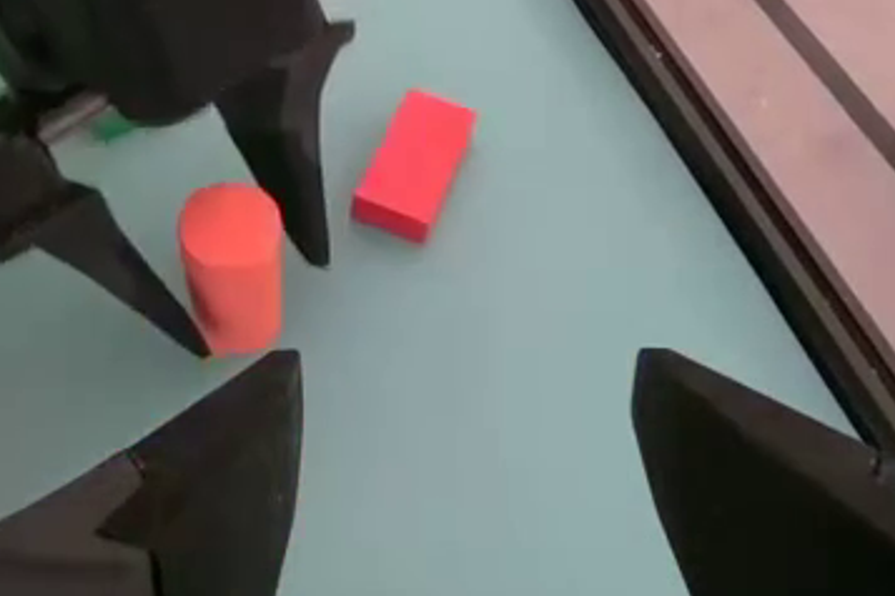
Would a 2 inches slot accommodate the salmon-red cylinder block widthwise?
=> yep
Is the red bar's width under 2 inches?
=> yep
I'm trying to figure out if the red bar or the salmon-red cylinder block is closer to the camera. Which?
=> salmon-red cylinder block
